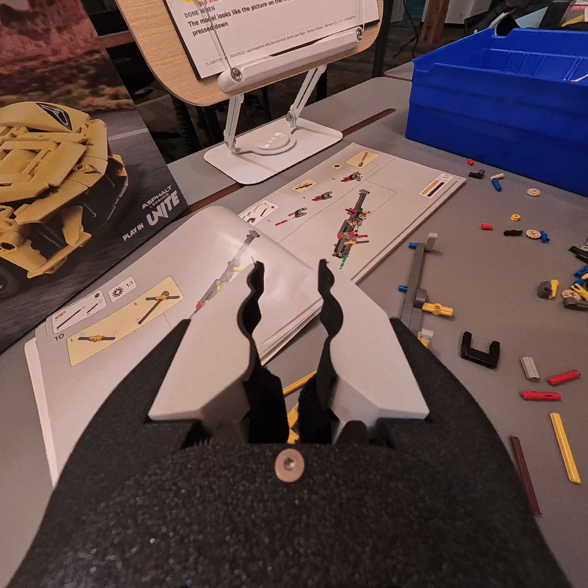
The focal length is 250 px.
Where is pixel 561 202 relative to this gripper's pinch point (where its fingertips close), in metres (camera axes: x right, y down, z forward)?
(0.322, -0.095, 0.144)

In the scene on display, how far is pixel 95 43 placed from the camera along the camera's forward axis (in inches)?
8.77

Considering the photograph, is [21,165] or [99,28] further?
[99,28]

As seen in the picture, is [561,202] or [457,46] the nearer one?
[561,202]

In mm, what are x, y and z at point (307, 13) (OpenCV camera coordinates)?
(16, -340, 299)

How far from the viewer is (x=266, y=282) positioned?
0.834 ft

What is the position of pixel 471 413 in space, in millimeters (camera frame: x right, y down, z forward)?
(46, 31, 64)

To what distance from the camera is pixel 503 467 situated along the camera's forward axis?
0.053 meters

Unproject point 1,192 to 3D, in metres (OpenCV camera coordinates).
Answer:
(-0.246, -0.086, 0.207)

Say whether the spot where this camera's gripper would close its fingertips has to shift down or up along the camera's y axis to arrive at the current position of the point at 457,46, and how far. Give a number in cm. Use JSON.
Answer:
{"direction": "up", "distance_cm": 37.1}

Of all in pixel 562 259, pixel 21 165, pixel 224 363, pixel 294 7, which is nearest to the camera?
pixel 224 363

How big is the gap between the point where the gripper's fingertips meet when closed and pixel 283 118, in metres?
0.506

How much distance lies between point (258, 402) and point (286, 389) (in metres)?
0.024

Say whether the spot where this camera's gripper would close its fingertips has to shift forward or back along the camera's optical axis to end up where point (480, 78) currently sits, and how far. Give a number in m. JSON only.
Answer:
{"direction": "forward", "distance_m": 0.153}

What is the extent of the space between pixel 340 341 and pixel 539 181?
16.63 inches

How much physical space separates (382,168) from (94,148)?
0.361 metres

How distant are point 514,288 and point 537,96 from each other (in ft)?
0.755

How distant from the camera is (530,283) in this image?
0.237m

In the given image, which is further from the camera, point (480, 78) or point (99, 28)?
point (99, 28)

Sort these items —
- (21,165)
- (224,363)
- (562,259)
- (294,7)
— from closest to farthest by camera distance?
1. (224,363)
2. (21,165)
3. (562,259)
4. (294,7)

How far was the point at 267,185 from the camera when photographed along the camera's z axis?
15.17 inches

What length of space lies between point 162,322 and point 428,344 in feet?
0.826

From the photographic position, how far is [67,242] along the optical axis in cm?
25.7

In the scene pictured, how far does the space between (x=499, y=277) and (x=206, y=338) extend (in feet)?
0.933

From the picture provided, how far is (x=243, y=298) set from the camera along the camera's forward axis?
0.106m

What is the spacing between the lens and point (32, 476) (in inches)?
7.18

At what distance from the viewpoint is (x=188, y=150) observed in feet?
5.798
